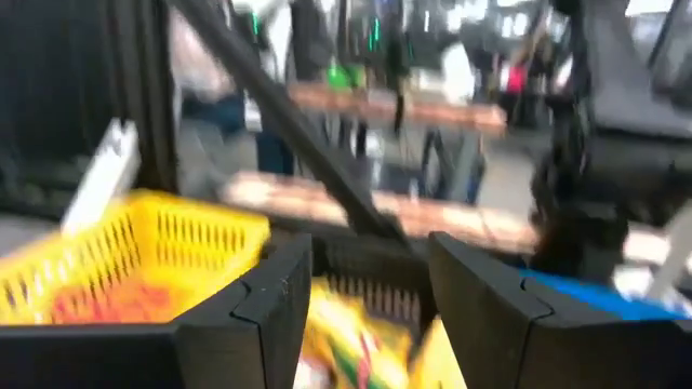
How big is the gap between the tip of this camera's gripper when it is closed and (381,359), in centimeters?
8.2

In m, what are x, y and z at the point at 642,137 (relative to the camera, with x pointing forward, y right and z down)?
(0.227, 0.195, -0.035)

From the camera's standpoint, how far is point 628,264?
0.256 metres

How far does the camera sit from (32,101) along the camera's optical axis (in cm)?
202.8

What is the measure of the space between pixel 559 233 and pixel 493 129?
101.6cm

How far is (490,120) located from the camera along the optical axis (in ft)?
3.932

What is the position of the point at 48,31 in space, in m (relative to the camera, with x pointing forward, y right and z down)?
(2.047, -1.741, -0.938)

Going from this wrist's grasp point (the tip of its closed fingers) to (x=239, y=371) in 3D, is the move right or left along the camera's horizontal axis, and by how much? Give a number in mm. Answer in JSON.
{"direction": "left", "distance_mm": 26}

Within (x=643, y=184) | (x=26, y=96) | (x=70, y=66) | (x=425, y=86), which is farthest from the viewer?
(x=70, y=66)

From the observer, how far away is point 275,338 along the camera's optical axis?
2.63 inches

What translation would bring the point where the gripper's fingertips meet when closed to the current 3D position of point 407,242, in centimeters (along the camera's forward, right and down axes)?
(15.9, 3.7, 2.0)

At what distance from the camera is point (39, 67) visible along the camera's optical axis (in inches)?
79.92

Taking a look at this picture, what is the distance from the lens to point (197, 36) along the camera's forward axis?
246 mm

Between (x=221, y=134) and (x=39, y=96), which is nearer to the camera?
(x=221, y=134)

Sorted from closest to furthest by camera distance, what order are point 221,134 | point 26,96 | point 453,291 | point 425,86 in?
1. point 453,291
2. point 425,86
3. point 221,134
4. point 26,96

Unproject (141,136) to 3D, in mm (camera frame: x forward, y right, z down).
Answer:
(269, -157, -42)

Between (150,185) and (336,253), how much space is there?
16.0 centimetres

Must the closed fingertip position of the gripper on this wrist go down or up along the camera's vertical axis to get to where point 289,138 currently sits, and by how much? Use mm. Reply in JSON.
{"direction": "up", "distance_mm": 57}

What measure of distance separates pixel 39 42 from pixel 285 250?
2.744 metres

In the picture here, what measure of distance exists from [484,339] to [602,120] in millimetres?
226

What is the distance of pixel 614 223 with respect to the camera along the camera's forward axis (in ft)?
0.828

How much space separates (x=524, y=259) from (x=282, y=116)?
239mm

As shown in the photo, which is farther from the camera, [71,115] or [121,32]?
[71,115]

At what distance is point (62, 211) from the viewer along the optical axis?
325 millimetres

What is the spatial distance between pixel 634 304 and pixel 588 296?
1.00 inches

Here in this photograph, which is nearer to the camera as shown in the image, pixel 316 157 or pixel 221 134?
pixel 316 157

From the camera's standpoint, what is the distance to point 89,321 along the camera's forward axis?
20.9 centimetres
